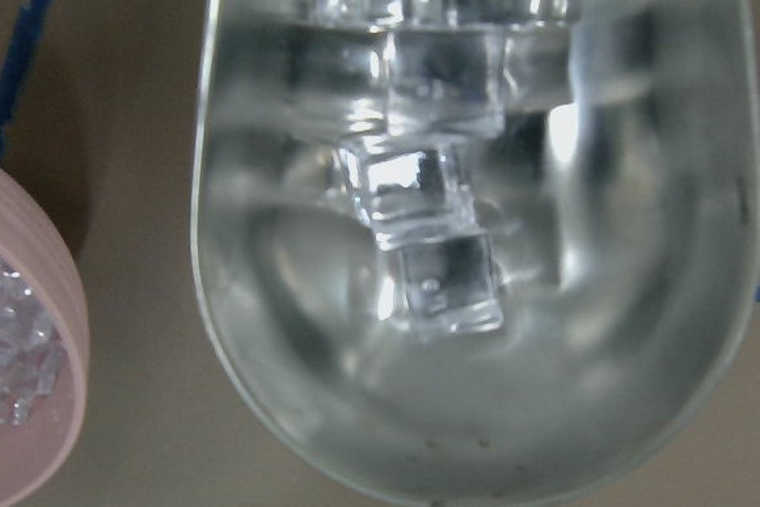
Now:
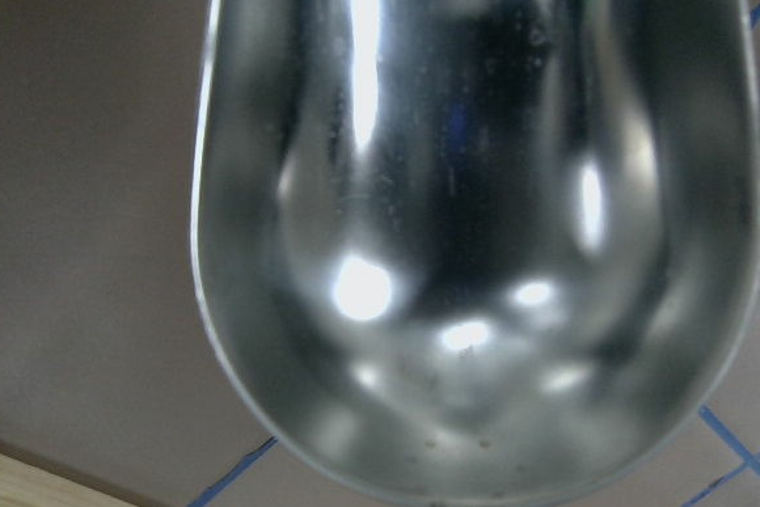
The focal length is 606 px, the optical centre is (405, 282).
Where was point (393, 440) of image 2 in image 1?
moved
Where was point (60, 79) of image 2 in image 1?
hidden
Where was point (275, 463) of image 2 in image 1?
out of view
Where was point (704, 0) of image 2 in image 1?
out of view
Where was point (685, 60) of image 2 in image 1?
out of view
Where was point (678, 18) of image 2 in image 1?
out of view
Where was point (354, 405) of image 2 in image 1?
moved
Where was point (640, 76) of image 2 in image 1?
out of view
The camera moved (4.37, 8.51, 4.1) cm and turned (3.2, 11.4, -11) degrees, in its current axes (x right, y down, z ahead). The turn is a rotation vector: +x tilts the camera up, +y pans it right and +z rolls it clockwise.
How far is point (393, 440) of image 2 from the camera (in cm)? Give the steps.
Match in image 1: it moved, so can't triangulate
Depth by eye ≈ 11.0 cm
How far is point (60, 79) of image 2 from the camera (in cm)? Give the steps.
Match in image 1: hidden, so can't triangulate
Depth by eye ≈ 28.1 cm
